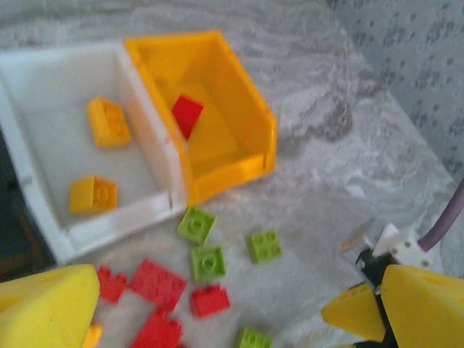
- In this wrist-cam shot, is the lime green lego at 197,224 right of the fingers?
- Nope
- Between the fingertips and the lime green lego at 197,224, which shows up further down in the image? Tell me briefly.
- In the image, the fingertips appear further down.
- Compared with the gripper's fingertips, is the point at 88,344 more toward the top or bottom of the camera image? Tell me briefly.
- The point at 88,344 is nearer the bottom of the camera image than the gripper's fingertips.
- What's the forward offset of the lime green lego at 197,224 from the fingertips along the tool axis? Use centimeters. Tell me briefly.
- 17.9 centimeters in the pointing direction.
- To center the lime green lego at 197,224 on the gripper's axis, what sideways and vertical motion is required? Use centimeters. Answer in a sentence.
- It's 4.3 centimeters left and 10.5 centimeters down.
